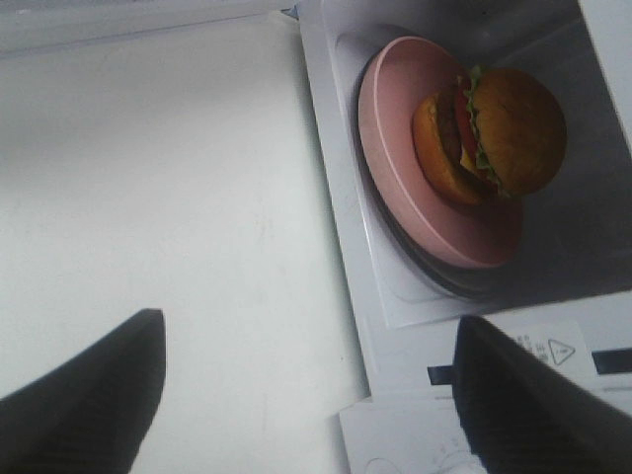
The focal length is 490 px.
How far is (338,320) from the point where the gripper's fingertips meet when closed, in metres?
0.25

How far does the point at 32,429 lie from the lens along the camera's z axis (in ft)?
0.22

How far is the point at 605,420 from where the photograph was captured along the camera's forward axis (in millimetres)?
78

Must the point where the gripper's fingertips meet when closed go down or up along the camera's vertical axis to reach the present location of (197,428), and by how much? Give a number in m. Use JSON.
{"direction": "down", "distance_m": 0.084}

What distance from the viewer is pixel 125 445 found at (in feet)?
0.31

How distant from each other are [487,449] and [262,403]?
224mm

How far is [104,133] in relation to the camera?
0.982 ft

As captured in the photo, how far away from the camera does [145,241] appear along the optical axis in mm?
291

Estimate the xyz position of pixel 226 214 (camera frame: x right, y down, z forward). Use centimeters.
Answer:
(-6.1, -0.3, 33.4)

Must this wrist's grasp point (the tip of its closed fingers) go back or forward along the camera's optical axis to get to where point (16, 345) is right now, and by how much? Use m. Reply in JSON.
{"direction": "forward", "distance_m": 0.114}

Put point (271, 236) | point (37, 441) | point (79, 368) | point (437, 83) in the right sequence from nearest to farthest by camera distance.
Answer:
point (37, 441), point (79, 368), point (271, 236), point (437, 83)

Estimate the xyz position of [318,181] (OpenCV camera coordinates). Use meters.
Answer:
(0.002, -0.031, 0.400)

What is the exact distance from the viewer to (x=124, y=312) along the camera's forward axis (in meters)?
0.27

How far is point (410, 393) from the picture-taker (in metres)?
0.30

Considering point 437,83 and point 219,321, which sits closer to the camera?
point 219,321

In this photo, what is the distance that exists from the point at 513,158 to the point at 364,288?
0.506ft

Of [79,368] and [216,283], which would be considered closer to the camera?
[79,368]

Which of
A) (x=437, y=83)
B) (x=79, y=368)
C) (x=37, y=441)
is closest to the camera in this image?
(x=37, y=441)

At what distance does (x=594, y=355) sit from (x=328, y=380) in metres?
0.18

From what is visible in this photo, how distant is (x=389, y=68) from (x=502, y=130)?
0.10m

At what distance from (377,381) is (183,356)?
0.12 metres

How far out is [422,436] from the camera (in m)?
0.29

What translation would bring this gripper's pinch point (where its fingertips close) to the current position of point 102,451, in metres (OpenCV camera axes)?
(-0.036, 0.008, -0.036)

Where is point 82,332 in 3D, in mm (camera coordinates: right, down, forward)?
(-118, 57, 252)

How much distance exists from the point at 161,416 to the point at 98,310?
65 millimetres

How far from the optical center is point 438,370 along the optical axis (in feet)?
0.94
